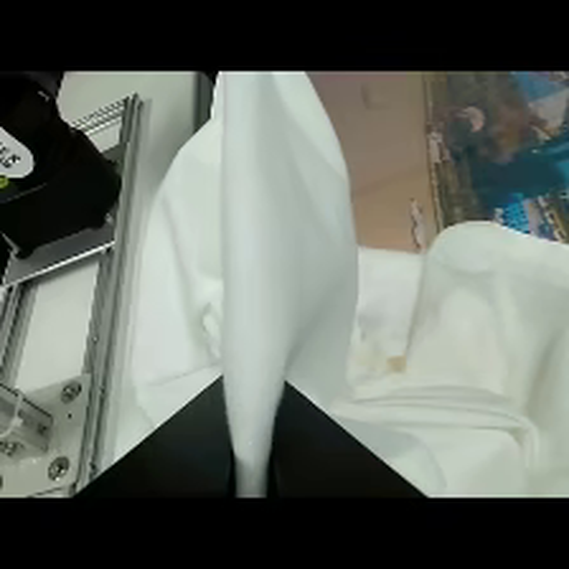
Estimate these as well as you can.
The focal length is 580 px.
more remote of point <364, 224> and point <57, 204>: Point <57, 204>.
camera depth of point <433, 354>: 0.459 metres.
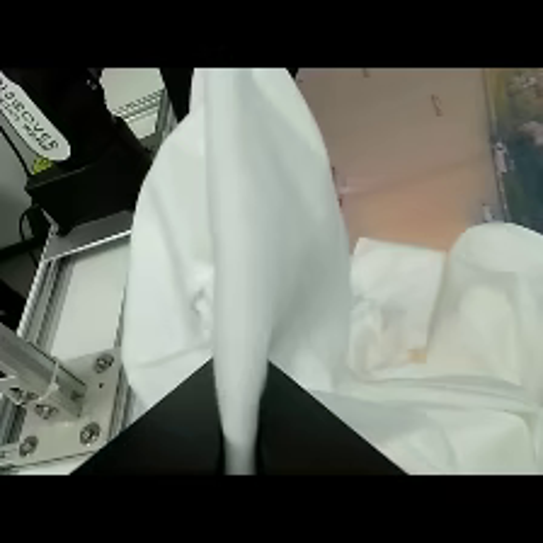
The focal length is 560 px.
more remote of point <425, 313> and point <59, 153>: Point <59, 153>.
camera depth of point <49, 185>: 0.683 metres.
